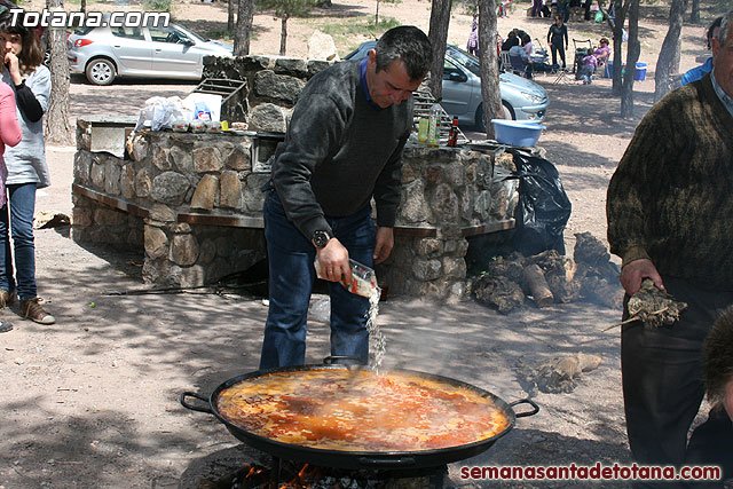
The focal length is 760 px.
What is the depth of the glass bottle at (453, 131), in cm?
689.5
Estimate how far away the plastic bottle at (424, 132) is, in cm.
672.3
